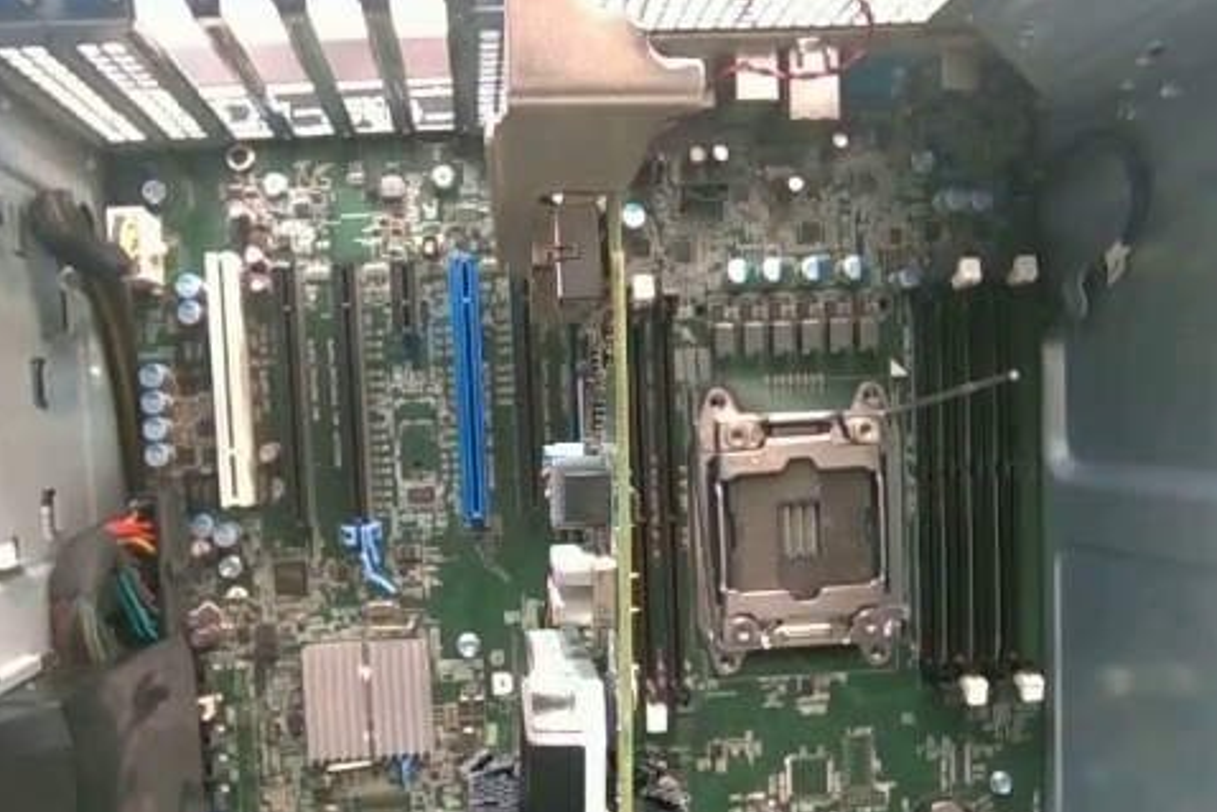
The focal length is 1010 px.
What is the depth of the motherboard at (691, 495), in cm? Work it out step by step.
True size: about 30.4 cm
Edge pixels: (191, 542), (1038, 463)
Size in the image = sqrt((1038 - 191)^2 + (542 - 463)^2) = 851 px
Distance = focal length * true size / size in the image = 1010 * 30.4 / 851 = 36.1 cm
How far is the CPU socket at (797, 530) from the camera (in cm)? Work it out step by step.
True size: about 8.4 cm
Edge pixels: (792, 414), (804, 648)
Size in the image = sqrt((804 - 792)^2 + (648 - 414)^2) = 234 px
Distance = focal length * true size / size in the image = 1010 * 8.4 / 234 = 36.3 cm
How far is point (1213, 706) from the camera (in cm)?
28.5
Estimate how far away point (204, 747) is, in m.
0.36
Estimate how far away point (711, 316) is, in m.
0.36
